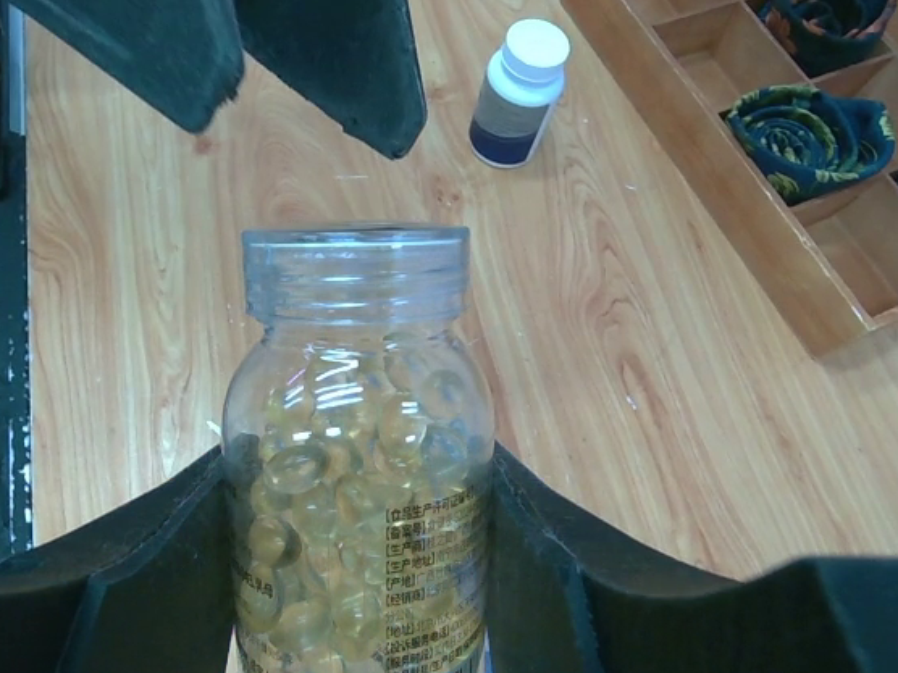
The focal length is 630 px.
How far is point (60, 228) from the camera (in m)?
0.396
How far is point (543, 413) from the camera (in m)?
0.381
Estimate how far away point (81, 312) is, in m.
0.377
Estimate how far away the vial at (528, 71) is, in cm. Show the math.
True size ≈ 9.3 cm
Edges: (488, 161), (550, 23)
Apparent size = √((550 − 488)² + (161 − 23)²) = 151 px
Depth = focal length × true size ÷ apparent size = 630 × 9.3 ÷ 151 = 38.8 cm
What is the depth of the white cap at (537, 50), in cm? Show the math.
True size ≈ 3.7 cm
Edges: (506, 40), (566, 60)
Apparent size = √((566 − 506)² + (60 − 40)²) = 63 px
Depth = focal length × true size ÷ apparent size = 630 × 3.7 ÷ 63 = 37.0 cm
